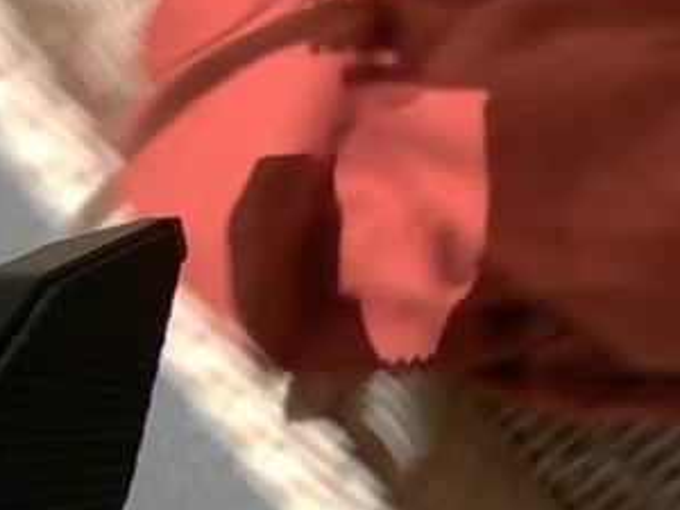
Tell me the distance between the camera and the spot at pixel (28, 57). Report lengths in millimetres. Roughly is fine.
181 mm.
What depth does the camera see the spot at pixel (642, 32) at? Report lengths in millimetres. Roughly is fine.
137 mm.
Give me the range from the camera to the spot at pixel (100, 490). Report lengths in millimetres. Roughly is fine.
96 mm.
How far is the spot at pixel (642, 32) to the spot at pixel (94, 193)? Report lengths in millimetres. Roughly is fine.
104 mm.
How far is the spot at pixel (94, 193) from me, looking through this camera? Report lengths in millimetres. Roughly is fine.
174 mm.
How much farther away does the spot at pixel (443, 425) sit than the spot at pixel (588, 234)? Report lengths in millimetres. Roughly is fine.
60 mm.
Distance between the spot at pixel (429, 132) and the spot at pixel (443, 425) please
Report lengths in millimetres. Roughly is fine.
82 mm.
